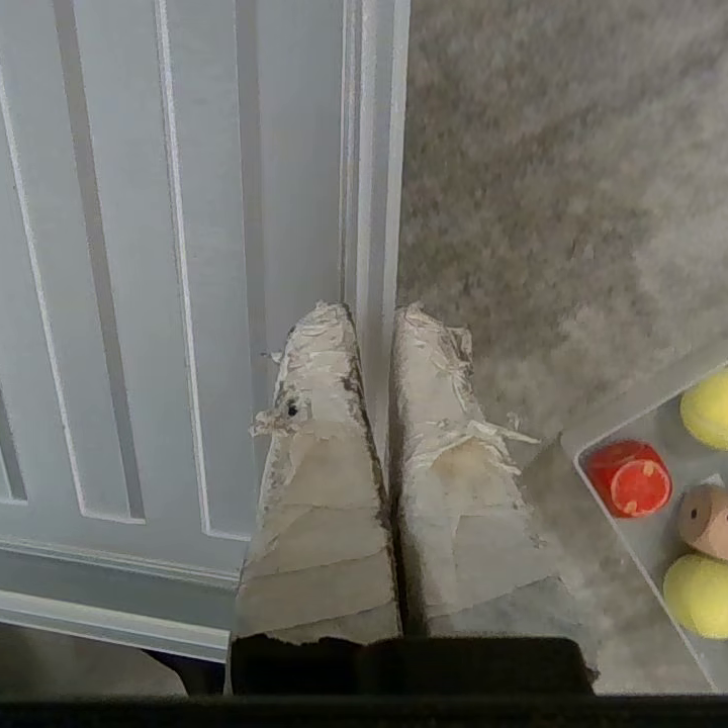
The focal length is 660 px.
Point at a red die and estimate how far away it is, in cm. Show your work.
Position in the image: (624, 466)
Endpoints: (600, 493), (662, 462)
Size in pixels = √((662 - 600)² + (493 - 462)²) = 69 px
Actual size ≈ 5.2 cm
Distance = focal length · actual size / size in pixels = 660 · 5.2 / 69 = 49.7 cm
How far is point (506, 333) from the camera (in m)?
0.540
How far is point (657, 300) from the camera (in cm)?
52.9
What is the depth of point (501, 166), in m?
0.523
